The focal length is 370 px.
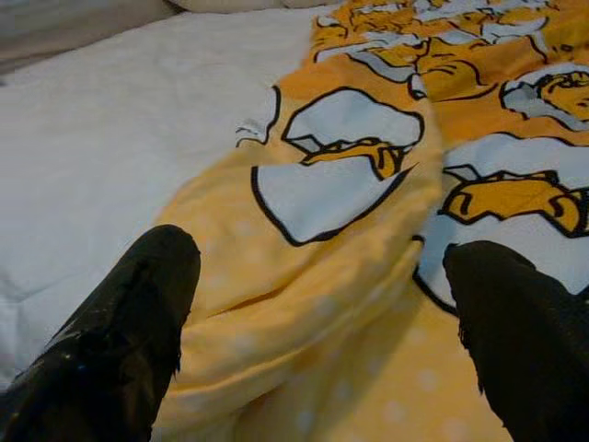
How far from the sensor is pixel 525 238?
26.7cm

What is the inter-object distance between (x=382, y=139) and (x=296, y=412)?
0.839 feet

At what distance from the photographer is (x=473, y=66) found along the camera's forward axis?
20.00 inches

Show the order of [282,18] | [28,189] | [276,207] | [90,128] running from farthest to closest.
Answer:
[282,18]
[90,128]
[28,189]
[276,207]

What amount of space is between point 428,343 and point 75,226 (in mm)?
363

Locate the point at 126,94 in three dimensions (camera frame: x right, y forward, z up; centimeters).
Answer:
(-32.2, 71.2, 23.6)

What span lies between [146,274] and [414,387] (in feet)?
0.594

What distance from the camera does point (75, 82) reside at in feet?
2.713

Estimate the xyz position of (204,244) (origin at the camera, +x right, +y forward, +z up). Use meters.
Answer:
(-0.058, 0.241, -0.017)

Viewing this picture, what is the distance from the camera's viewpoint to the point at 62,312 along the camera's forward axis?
12.52 inches

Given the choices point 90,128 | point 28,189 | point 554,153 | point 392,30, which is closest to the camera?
point 554,153

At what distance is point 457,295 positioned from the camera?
0.323 ft

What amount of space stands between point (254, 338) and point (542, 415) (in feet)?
0.446

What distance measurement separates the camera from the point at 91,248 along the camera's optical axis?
36.3cm

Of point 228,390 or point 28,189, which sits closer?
point 228,390

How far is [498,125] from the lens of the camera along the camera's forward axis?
1.326 ft

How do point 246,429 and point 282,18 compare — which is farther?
point 282,18

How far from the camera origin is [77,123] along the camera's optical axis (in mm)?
628

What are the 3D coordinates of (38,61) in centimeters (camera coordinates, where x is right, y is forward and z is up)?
(-71.2, 103.4, 43.4)

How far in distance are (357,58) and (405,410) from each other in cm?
38.9

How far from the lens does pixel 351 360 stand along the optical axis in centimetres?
22.0

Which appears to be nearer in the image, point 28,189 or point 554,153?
point 554,153

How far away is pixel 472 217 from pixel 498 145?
117mm
